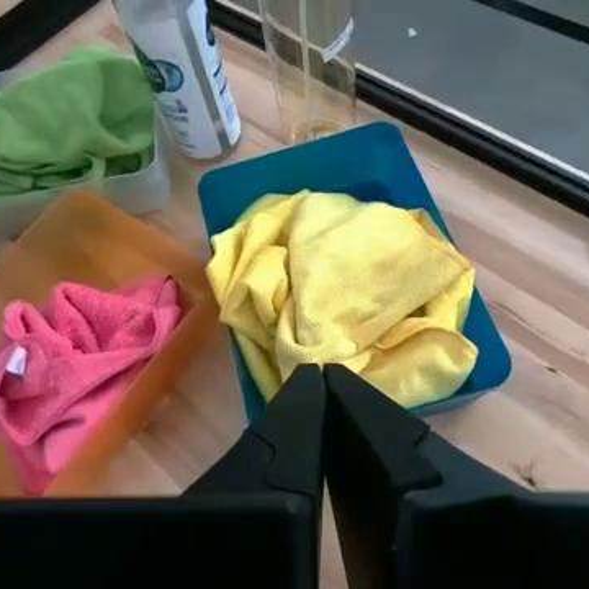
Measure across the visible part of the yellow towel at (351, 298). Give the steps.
Actual span ≈ 19.0 cm
Edges: (213, 290), (468, 305)
Span in pixels = √((468 - 213)² + (305 - 290)²) = 255 px
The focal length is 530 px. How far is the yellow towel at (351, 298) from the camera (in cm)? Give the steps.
Distance from the camera = focal length × actual span / span in pixels = 530 × 19.0 / 255 = 39.5 cm
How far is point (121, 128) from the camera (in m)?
0.518
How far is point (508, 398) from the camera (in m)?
0.422
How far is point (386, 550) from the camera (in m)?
0.065
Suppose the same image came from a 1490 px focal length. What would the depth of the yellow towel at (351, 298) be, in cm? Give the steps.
Distance from the camera = focal length × actual span / span in pixels = 1490 × 19.0 / 255 = 111.0 cm
